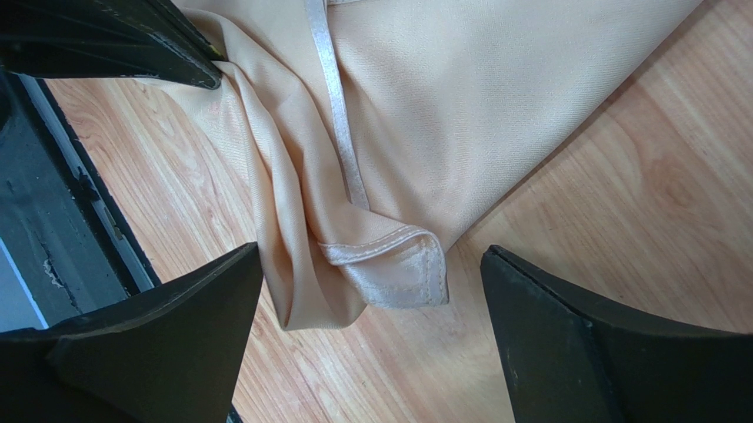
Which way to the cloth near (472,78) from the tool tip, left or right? right
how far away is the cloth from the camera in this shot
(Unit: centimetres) 14.4 centimeters
